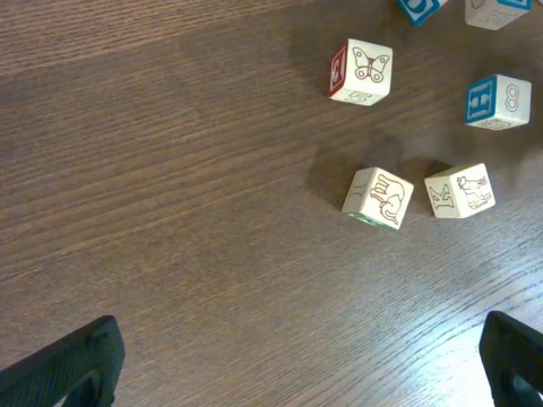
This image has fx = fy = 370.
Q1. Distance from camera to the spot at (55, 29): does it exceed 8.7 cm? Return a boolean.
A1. True

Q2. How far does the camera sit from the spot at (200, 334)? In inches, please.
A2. 9.0 in.

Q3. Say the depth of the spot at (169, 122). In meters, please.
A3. 0.228 m.

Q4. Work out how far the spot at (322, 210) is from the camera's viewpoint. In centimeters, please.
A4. 24.4 cm.

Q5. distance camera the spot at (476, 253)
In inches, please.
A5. 10.5 in.

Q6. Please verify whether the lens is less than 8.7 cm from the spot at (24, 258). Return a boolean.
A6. False

